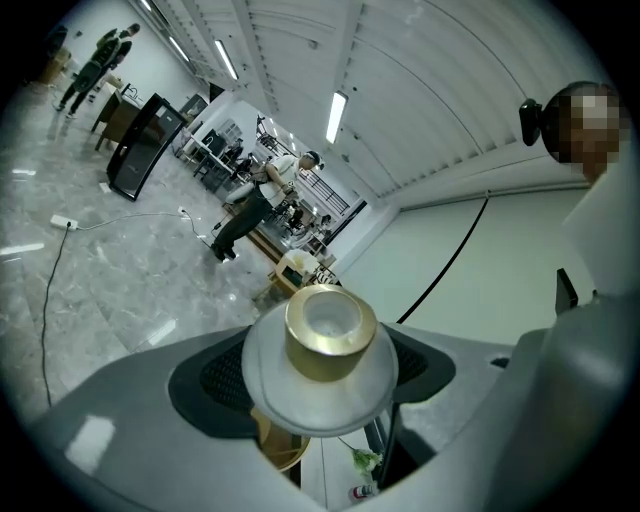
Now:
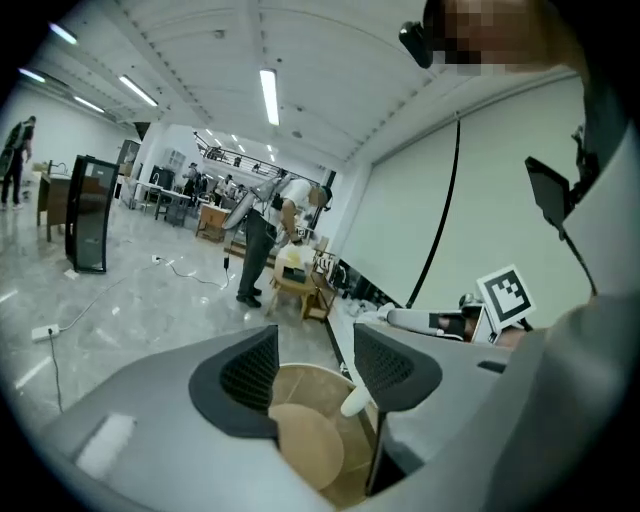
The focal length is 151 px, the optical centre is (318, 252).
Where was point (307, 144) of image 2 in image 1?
[351, 169]
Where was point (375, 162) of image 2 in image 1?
[404, 208]
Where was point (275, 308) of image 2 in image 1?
[263, 298]
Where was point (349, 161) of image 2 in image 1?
[382, 198]
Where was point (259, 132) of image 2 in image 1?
[314, 141]
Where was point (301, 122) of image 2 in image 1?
[353, 148]
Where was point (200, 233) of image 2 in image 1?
[226, 206]
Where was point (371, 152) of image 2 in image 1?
[404, 198]
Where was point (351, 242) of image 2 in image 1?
[355, 269]
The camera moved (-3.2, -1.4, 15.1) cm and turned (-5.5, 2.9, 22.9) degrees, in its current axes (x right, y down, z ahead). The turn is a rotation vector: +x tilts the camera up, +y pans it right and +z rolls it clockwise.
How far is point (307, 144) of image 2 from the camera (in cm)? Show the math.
In image 1: (351, 169)
Lens distortion: too large to triangulate
Estimated depth ≈ 309.5 cm
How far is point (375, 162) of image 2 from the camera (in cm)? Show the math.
In image 1: (404, 208)
Lens distortion: too large to triangulate
Estimated depth ≈ 239.1 cm
